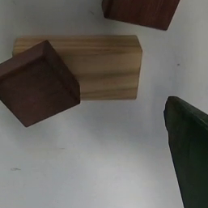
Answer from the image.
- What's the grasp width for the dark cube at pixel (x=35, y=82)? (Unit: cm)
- 3.1 cm.
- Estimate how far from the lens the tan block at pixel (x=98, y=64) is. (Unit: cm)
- 14.7 cm.
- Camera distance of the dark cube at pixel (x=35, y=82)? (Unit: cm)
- 13.3 cm.
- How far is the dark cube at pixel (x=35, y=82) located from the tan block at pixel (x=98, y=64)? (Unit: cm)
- 3.1 cm.
